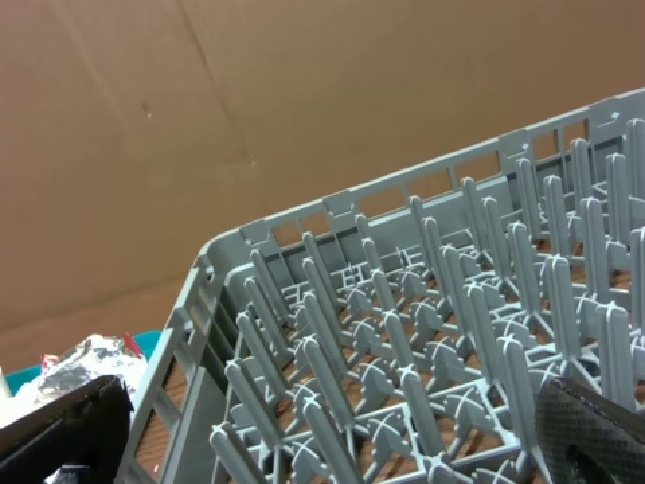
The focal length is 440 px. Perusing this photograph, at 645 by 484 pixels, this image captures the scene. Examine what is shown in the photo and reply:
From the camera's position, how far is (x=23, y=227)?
2.146ft

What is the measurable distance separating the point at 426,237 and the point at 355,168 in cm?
21.0

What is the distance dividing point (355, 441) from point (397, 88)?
42.1 cm

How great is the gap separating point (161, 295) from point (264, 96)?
1.148ft

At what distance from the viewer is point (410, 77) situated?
0.54 m

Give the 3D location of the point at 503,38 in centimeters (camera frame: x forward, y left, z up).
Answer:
(51.6, -21.8, 24.6)

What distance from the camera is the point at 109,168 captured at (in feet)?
1.99

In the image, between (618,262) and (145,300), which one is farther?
(145,300)

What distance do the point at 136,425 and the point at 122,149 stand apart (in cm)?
44.7

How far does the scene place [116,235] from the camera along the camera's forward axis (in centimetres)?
65.2

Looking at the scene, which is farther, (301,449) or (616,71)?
(616,71)

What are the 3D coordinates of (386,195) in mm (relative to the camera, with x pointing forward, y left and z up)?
(539, -80, 57)

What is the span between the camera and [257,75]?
547 millimetres

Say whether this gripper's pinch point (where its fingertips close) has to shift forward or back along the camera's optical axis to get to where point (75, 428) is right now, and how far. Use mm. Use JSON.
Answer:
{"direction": "back", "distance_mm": 18}

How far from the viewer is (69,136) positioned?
59.2 centimetres

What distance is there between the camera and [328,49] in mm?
531

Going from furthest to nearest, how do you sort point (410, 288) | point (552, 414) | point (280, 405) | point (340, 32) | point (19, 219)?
1. point (19, 219)
2. point (340, 32)
3. point (410, 288)
4. point (280, 405)
5. point (552, 414)

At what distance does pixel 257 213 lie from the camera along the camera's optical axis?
2.050 ft

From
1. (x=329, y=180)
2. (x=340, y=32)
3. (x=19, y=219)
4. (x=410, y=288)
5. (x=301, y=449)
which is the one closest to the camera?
(x=301, y=449)

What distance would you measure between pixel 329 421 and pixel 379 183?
0.27 m

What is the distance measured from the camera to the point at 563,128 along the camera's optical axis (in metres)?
0.42

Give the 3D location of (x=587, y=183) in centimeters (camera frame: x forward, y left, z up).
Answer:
(40.0, -24.9, 5.5)

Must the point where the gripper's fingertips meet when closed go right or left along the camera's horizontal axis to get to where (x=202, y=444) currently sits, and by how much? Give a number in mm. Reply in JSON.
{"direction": "left", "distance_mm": 85}

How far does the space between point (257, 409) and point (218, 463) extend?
0.06 metres

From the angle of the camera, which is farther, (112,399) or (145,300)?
(145,300)

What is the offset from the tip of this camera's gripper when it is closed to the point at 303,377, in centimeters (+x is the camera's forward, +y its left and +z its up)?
(27.5, 1.8, -8.0)

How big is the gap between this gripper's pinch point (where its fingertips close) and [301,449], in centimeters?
19.8
